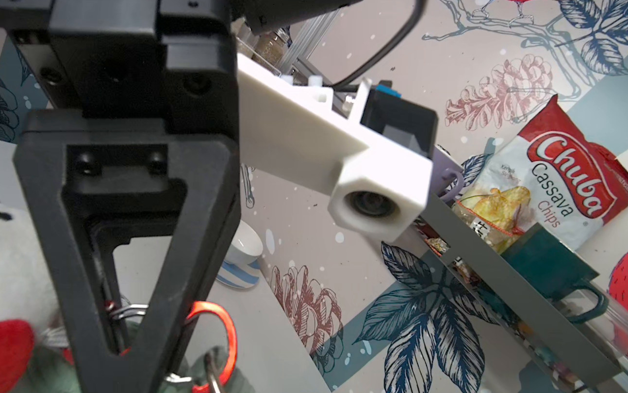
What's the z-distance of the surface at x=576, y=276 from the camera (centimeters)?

Around 42.3 centimeters

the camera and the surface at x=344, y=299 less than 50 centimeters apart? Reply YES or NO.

NO

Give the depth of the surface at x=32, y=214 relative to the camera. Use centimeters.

Around 8.3 centimeters

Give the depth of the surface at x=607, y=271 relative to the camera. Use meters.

Around 0.546 meters

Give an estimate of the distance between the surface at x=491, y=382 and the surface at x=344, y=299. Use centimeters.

Around 29.8 centimeters

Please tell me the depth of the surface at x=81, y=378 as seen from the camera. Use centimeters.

Around 7.4 centimeters

